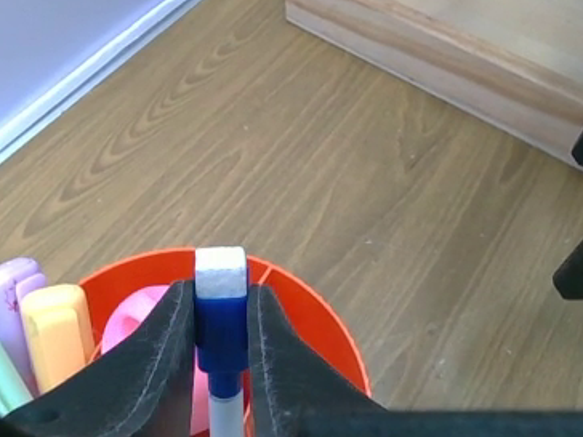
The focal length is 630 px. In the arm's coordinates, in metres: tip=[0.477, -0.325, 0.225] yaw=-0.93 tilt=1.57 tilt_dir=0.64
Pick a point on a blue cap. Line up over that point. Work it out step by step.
Blue cap: at (221, 383)
Going straight down, the gripper lands at: (223, 299)
Offset right in the picture ≈ -0.002 m
Offset up in the picture ≈ -0.015 m
Picture right, in the arm's axes = (cos(yaw), sin(yaw)) = (cos(-0.93), sin(-0.93)) = (0.598, -0.802)
Picture up, in the arm's axes = (-sin(yaw), cos(yaw)) = (0.802, 0.598)
Move = offset right × picture right + offset up × picture up = -0.002 × (0.598, -0.802) + (-0.015) × (0.802, 0.598) = (-0.013, -0.007) m
Target = tip + move = (0.477, -0.325) + (-0.013, -0.007) = (0.464, -0.332) m
Length of the move = √((-0.013)² + (-0.007)²) = 0.015 m
Lined up before moving (within 0.02 m)? 0.015 < 0.02, so yes
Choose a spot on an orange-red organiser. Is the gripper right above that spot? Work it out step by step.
Orange-red organiser: at (325, 335)
Going straight down, the gripper lands at: (223, 299)
Offset right in the picture ≈ 0.031 m
Offset up in the picture ≈ 0.054 m, after correcting for the viewing angle (in raw pixels, the point is below the landing spot)
Picture right, in the arm's axes = (cos(yaw), sin(yaw)) = (cos(-0.93), sin(-0.93)) = (0.598, -0.802)
Picture up, in the arm's axes = (-sin(yaw), cos(yaw)) = (0.802, 0.598)
Move = offset right × picture right + offset up × picture up = 0.031 × (0.598, -0.802) + 0.054 × (0.802, 0.598) = (0.062, 0.007) m
Target = tip + move = (0.477, -0.325) + (0.062, 0.007) = (0.539, -0.318) m
Length of the move = √(0.062² + 0.007²) = 0.062 m
Lined up (within 0.02 m)? 0.062 ≥ 0.02, so no
